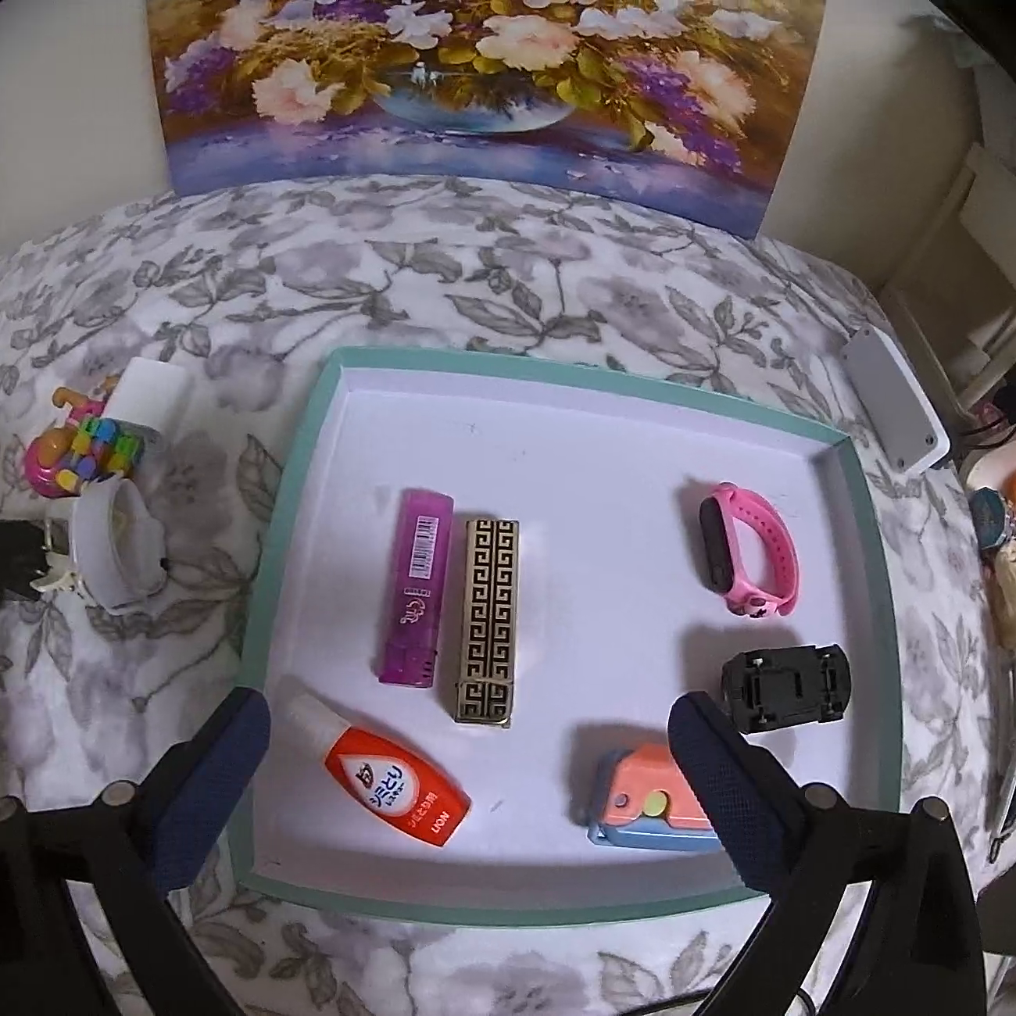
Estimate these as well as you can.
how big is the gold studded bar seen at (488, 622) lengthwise I'd guess 0.078 metres.
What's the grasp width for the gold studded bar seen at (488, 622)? About 0.019 metres.
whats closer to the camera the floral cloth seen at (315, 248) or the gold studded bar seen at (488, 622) The gold studded bar is closer.
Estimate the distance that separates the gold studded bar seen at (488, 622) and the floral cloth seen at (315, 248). Estimated: 0.271 metres.
